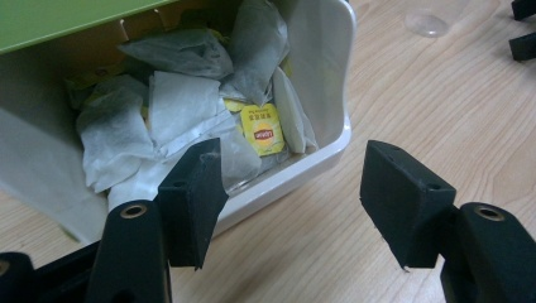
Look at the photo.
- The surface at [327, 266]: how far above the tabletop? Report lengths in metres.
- 0.000m.
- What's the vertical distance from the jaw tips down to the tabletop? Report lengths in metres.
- 0.081m.
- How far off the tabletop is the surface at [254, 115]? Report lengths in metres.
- 0.044m.
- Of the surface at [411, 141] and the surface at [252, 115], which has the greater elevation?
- The surface at [252, 115].
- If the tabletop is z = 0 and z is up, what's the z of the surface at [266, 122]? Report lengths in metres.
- 0.039m.
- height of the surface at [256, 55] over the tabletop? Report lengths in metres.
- 0.074m.
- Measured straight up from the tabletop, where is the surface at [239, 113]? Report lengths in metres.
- 0.048m.
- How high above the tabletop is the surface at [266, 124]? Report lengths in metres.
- 0.039m.
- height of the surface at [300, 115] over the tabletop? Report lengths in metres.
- 0.053m.
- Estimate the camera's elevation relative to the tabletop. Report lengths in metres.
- 0.180m.
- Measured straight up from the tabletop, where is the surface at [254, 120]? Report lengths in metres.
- 0.043m.
